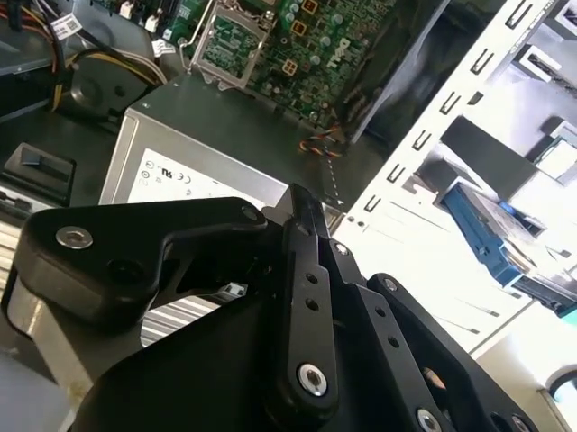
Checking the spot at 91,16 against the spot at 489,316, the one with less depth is the spot at 91,16.
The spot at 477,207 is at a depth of 12.8 in.
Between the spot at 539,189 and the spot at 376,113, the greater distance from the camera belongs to the spot at 539,189.
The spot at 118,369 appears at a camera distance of 2.2 in.
